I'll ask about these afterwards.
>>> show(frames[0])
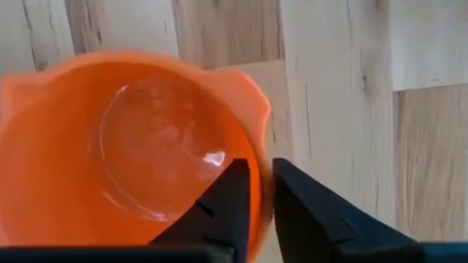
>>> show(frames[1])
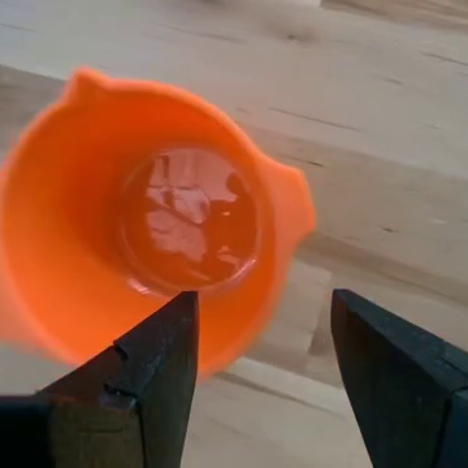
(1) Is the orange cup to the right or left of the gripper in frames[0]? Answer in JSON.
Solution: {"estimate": "left"}
